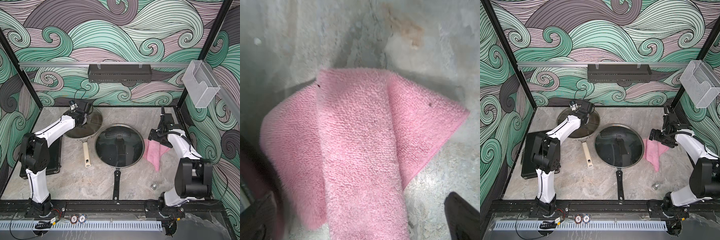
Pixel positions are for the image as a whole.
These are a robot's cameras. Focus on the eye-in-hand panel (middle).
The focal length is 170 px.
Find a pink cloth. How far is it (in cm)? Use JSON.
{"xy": [354, 127], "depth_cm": 14.3}
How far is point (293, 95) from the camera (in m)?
0.173
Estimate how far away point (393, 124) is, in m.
0.173
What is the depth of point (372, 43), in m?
0.180
